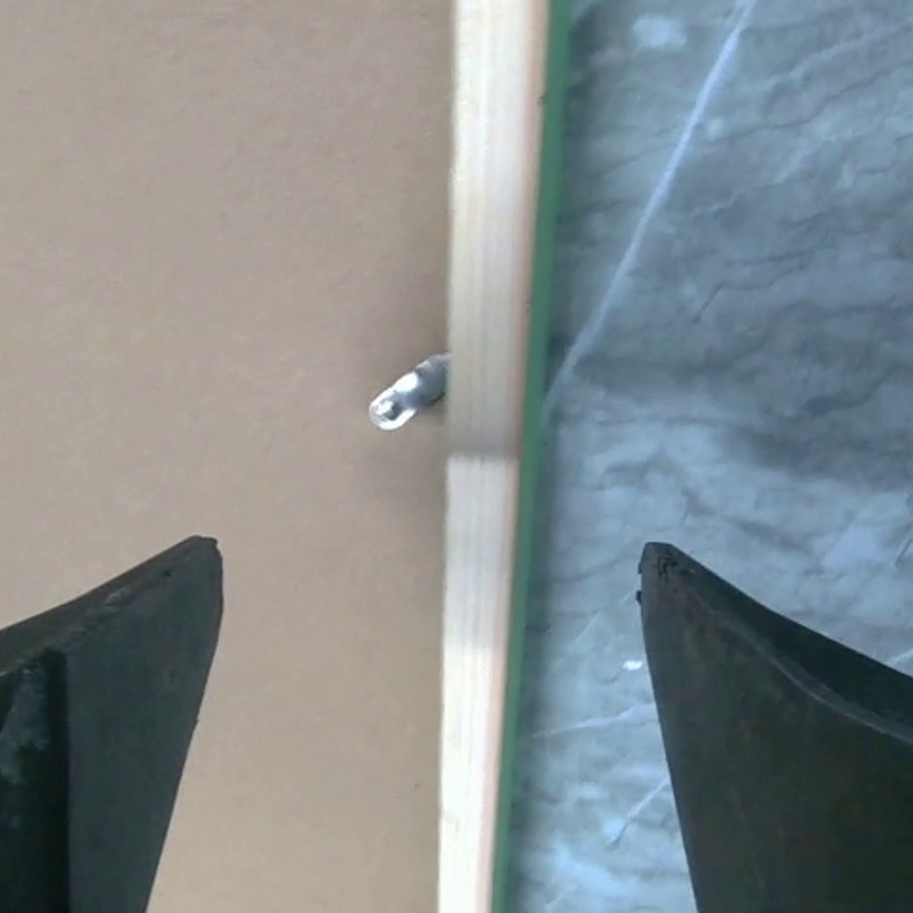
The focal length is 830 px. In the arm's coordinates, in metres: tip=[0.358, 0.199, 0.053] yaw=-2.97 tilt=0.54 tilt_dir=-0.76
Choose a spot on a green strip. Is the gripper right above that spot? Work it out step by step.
Green strip: at (554, 96)
Spot straight below the gripper: (485, 479)
Error right in the picture ≈ 0.010 m
Error up in the picture ≈ 0.075 m
Picture right, in the arm's axes = (cos(yaw), sin(yaw)) = (cos(-2.97), sin(-2.97)) = (-0.985, -0.171)
Picture up, in the arm's axes = (-sin(yaw), cos(yaw)) = (0.171, -0.985)
Move = error right × picture right + error up × picture up = 0.010 × (-0.985, -0.171) + 0.075 × (0.171, -0.985) = (0.003, -0.076) m
Goal = tip + move = (0.358, 0.199) + (0.003, -0.076) = (0.361, 0.123) m
Length of the move = √(0.003² + (-0.076)²) = 0.076 m
Lined up (within 0.02 m)? 0.076 ≥ 0.02, so no
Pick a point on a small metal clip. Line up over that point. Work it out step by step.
Small metal clip: at (413, 390)
Spot straight below the gripper: (485, 479)
Error right in the picture ≈ -0.017 m
Error up in the picture ≈ 0.017 m
Picture right, in the arm's axes = (cos(yaw), sin(yaw)) = (cos(-2.97), sin(-2.97)) = (-0.985, -0.171)
Picture up, in the arm's axes = (-sin(yaw), cos(yaw)) = (0.171, -0.985)
Move = error right × picture right + error up × picture up = -0.017 × (-0.985, -0.171) + 0.017 × (0.171, -0.985) = (0.020, -0.014) m
Goal = tip + move = (0.358, 0.199) + (0.020, -0.014) = (0.378, 0.185) m
Length of the move = √(0.020² + (-0.014)²) = 0.024 m
Lined up to begin with (within 0.02 m)? 0.024 ≥ 0.02, so no
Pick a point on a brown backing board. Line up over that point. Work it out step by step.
Brown backing board: at (44, 227)
Spot straight below the gripper: (485, 479)
Error right in the picture ≈ -0.115 m
Error up in the picture ≈ 0.046 m
Picture right, in the arm's axes = (cos(yaw), sin(yaw)) = (cos(-2.97), sin(-2.97)) = (-0.985, -0.171)
Picture up, in the arm's axes = (-sin(yaw), cos(yaw)) = (0.171, -0.985)
Move = error right × picture right + error up × picture up = -0.115 × (-0.985, -0.171) + 0.046 × (0.171, -0.985) = (0.121, -0.026) m
Goal = tip + move = (0.358, 0.199) + (0.121, -0.026) = (0.479, 0.173) m
Length of the move = √(0.121² + (-0.026)²) = 0.124 m
Lined up to begin with (within 0.02 m)? 0.124 ≥ 0.02, so no
